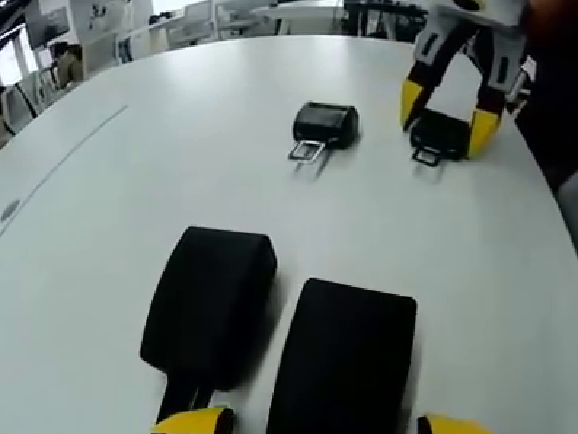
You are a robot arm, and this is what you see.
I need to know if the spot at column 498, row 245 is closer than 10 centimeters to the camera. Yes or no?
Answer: no
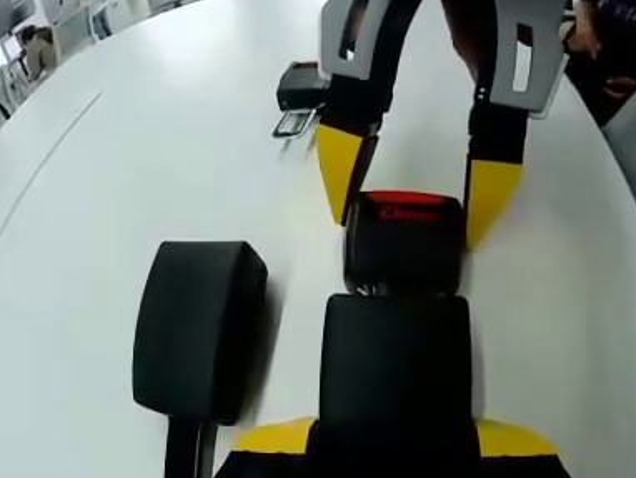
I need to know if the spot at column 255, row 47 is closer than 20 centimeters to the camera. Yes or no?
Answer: no
